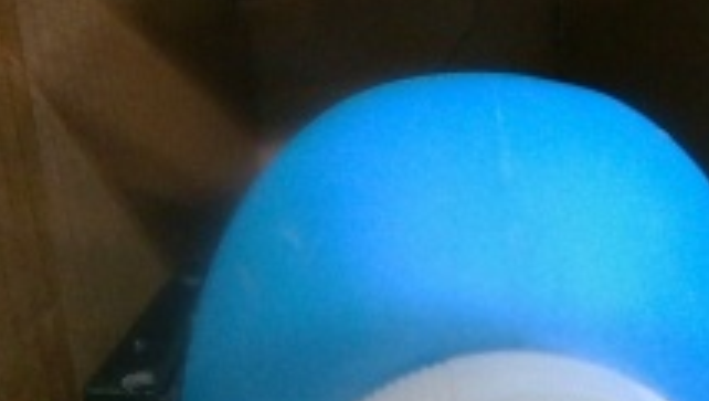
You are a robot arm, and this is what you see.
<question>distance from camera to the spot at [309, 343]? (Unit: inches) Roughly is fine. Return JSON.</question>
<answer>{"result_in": 3}</answer>
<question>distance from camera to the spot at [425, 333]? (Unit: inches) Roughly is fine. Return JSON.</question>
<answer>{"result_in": 3}</answer>
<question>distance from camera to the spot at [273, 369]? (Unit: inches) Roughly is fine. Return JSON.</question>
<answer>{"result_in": 3}</answer>
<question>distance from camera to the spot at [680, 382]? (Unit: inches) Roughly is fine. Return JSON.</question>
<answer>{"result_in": 3}</answer>
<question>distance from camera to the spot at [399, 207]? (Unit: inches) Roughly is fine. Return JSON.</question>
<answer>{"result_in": 3}</answer>
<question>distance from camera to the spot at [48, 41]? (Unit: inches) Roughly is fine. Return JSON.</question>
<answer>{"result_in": 4}</answer>
